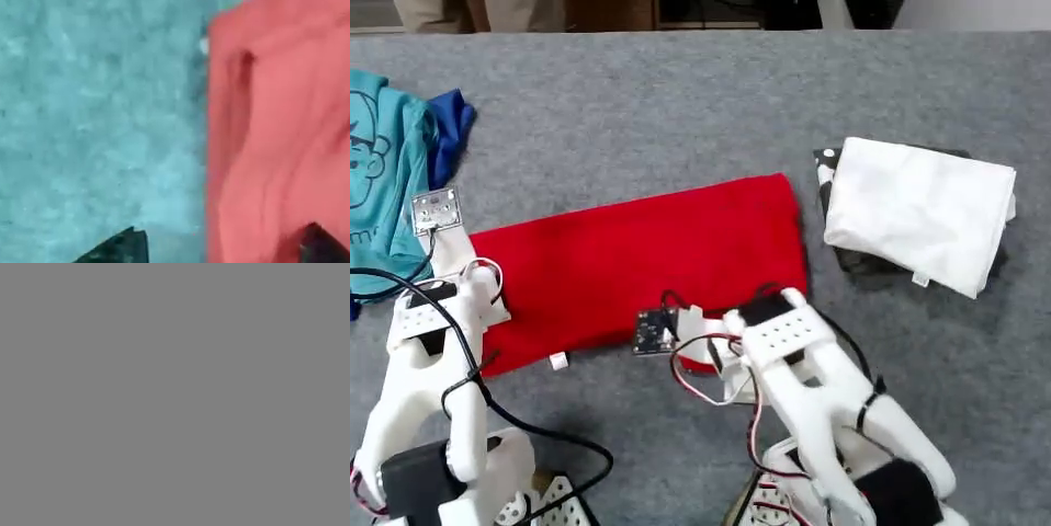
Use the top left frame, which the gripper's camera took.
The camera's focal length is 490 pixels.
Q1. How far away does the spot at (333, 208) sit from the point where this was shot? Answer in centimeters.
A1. 12.0 centimeters

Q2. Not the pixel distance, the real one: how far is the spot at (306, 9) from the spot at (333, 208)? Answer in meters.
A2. 0.048 meters

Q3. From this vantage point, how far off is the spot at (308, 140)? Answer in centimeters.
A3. 11.2 centimeters

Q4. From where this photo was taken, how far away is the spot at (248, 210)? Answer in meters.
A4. 0.118 meters

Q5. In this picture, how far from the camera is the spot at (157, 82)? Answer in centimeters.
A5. 11.1 centimeters

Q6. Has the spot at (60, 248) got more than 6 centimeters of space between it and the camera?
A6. yes

